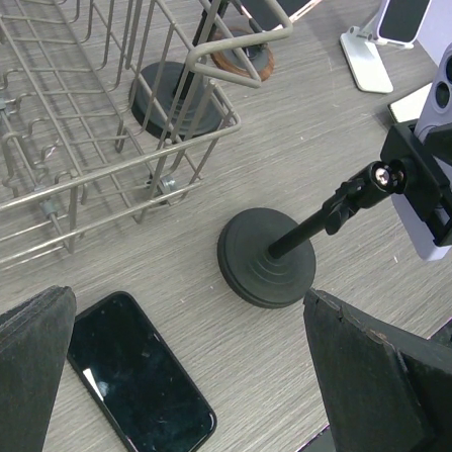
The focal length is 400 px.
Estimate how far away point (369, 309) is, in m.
0.451
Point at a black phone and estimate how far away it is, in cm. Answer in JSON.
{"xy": [159, 414], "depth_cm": 33.1}
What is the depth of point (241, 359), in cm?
38.2
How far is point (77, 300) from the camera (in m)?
0.354
